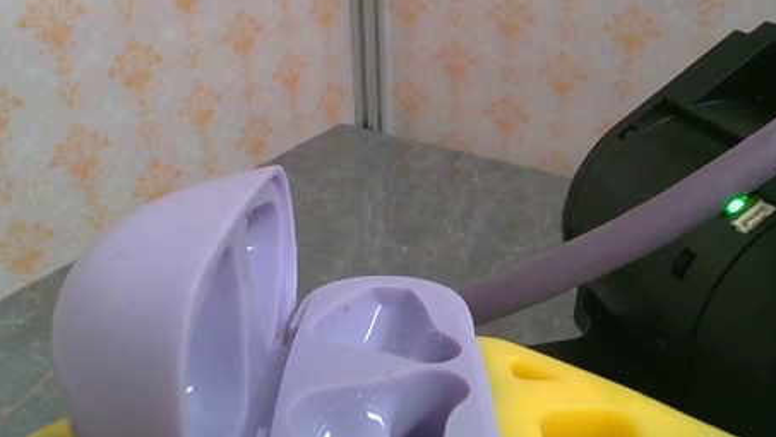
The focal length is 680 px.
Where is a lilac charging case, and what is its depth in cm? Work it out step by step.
Location: (374, 424)
Edge pixels: (53, 351), (477, 351)
Span in pixels = 477 - 53 = 424 px
True span ≈ 4.1 cm
Depth = focal length · true span / span in pixels = 680 · 4.1 / 424 = 6.6 cm
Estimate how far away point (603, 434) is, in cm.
6.9
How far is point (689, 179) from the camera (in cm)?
10.9
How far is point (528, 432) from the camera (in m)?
0.064
